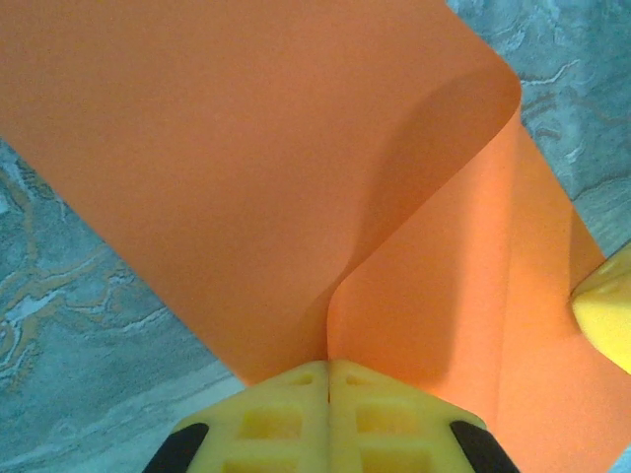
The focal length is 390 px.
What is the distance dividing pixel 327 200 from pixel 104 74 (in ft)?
0.18

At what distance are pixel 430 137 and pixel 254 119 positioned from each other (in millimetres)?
44

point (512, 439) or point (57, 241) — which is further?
point (512, 439)

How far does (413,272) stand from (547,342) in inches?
1.97

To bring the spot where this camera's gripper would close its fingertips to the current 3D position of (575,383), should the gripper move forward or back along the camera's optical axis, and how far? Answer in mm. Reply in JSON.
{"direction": "forward", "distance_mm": 20}

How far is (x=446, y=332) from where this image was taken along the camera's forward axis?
0.10m

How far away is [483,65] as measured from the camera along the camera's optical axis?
0.10m

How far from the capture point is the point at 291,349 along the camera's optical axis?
0.09 metres

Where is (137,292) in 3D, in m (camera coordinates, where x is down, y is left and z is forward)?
(0.012, 0.040, 0.083)

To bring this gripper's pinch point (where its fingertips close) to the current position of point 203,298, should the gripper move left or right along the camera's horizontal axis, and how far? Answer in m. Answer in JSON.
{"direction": "left", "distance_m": 0.027}

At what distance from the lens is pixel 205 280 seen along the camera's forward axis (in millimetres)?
86

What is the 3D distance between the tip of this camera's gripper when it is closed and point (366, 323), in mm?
17

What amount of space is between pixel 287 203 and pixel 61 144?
4.8cm

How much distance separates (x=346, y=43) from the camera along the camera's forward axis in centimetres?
9.1

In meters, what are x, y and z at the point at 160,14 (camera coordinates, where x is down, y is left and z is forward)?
(-0.048, 0.034, 0.082)

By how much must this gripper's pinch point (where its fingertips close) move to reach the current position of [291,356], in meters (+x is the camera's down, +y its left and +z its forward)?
(-0.007, 0.008, -0.001)

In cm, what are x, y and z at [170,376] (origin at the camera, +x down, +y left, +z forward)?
(3.1, 3.4, 8.6)

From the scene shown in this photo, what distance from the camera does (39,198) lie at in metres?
0.08

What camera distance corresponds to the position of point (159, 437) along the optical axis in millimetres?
86

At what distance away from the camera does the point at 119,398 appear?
0.274 ft

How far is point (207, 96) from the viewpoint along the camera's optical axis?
0.09 m

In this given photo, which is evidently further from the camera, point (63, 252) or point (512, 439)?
point (512, 439)

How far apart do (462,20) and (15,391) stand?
0.13 metres

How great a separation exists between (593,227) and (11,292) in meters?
0.15

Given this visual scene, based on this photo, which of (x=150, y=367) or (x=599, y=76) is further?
(x=599, y=76)
